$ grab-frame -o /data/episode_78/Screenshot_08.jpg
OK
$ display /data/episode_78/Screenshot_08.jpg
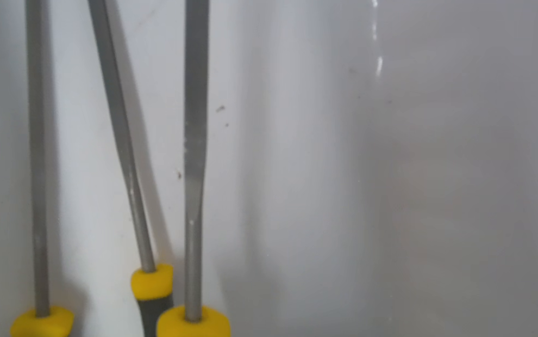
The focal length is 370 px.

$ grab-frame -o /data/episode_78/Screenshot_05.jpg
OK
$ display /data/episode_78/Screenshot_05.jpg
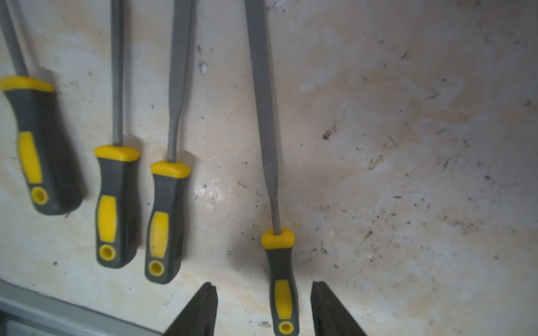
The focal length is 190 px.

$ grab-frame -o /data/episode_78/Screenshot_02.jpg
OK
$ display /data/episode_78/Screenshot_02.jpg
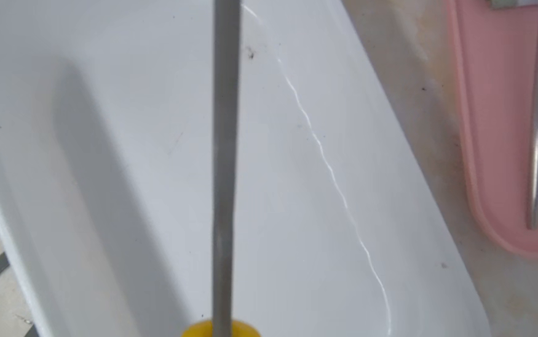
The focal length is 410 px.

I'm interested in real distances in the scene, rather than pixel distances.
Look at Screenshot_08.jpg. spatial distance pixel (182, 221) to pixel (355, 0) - 8.1 cm
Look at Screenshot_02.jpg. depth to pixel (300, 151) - 23.3 cm
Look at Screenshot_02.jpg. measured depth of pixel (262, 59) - 23.4 cm
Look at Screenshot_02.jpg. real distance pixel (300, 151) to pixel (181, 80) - 7.7 cm
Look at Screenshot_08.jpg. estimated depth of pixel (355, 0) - 11.9 cm
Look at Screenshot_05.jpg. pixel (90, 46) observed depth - 8.6 cm
